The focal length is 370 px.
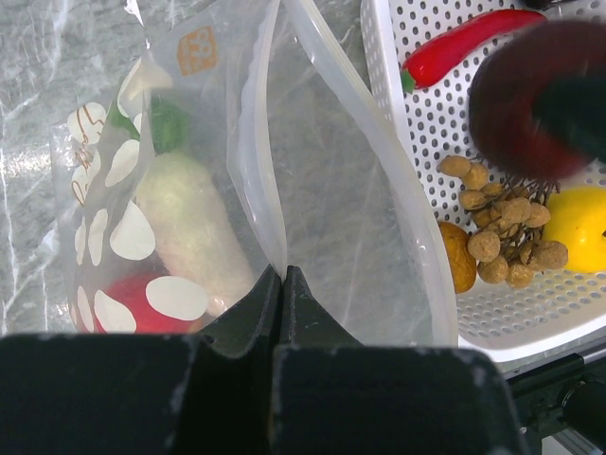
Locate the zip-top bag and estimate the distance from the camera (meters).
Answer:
[322, 190], 0.327 meters

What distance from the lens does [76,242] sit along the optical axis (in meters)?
0.29

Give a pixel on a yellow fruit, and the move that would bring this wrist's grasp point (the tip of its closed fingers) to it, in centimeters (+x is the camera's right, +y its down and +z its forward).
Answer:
[579, 223], offset (24.5, -2.3, 16.6)

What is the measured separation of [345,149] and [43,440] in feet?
1.03

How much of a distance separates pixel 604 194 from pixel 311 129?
261 millimetres

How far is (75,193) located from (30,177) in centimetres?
3.2

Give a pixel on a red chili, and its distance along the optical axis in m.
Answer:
[464, 43], 0.297 m

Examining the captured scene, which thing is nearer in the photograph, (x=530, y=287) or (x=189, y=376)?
(x=189, y=376)

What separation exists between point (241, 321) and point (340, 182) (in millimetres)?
254

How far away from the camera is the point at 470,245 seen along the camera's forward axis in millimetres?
306

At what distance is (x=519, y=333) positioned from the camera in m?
0.31

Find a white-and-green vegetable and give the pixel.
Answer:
[189,218]

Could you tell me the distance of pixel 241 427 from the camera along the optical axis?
0.06 metres

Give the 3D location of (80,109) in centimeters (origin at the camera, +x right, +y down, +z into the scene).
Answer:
(-16.5, -9.0, 27.5)

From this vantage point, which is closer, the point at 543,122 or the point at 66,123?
the point at 543,122

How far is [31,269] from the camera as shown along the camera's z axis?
290 mm

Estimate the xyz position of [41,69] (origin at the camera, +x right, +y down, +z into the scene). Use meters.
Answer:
(-0.188, -0.115, 0.264)

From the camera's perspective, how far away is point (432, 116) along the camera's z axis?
1.084 feet

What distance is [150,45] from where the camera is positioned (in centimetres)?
27.6

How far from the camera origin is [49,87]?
268 millimetres

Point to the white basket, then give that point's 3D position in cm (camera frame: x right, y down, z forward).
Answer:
(431, 123), at (11.6, -9.5, 33.1)

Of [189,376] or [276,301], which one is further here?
[276,301]
